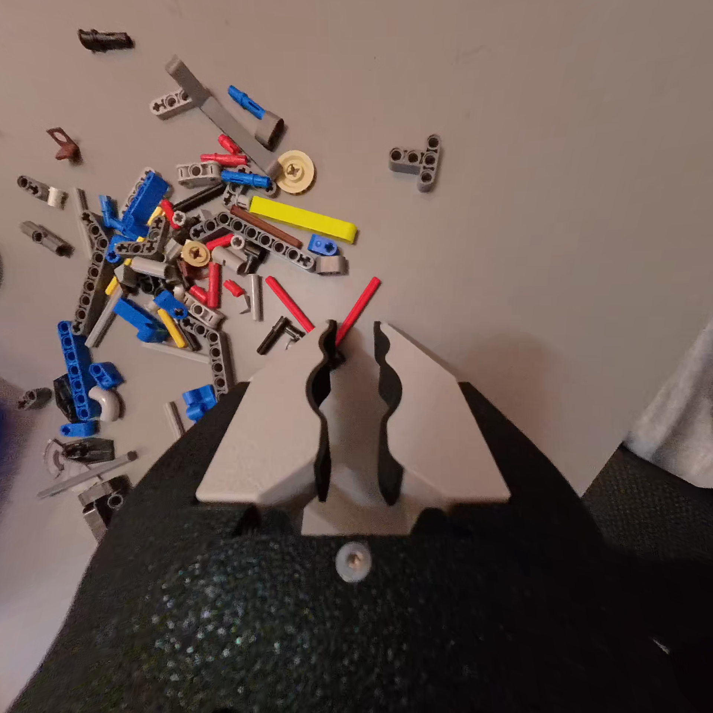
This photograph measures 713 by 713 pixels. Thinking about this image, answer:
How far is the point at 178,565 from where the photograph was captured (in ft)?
0.173

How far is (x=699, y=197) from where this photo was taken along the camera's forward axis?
0.139 m

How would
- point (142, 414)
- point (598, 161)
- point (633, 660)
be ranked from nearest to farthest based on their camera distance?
point (633, 660)
point (598, 161)
point (142, 414)

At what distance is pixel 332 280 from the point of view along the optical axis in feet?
0.514

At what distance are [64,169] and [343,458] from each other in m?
0.220

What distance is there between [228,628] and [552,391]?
0.161 metres

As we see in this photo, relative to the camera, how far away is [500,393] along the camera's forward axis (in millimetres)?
154

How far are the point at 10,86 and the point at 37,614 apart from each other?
309 millimetres

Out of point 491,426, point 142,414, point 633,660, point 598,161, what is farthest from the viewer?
point 142,414

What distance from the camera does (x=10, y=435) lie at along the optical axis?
0.179 m

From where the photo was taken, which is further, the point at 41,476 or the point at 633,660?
the point at 41,476

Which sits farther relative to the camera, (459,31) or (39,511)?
(39,511)

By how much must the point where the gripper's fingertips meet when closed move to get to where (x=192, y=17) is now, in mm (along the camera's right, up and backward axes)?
(-84, 159, 0)

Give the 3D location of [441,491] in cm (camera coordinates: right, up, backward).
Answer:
(1.8, -2.9, -6.5)

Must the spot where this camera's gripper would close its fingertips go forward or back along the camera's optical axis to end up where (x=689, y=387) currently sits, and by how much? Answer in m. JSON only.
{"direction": "forward", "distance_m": 0.037}

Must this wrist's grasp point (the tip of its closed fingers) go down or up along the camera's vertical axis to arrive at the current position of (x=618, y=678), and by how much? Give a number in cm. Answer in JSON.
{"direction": "down", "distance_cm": 5.6}

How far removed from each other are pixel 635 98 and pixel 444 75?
0.289ft

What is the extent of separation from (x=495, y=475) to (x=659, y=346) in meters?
0.141

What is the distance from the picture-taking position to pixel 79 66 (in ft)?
0.523

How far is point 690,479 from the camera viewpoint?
19.9 cm

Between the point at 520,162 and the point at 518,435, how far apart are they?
0.137 meters

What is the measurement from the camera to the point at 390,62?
14.7 cm

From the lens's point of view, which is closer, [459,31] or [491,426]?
[491,426]

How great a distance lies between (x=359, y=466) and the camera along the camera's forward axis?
163 mm

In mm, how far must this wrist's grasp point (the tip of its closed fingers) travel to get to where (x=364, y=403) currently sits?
41

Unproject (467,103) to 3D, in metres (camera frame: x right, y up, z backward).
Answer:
(0.054, 0.123, -0.145)

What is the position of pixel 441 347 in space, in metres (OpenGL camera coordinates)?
(0.044, 0.005, -0.155)
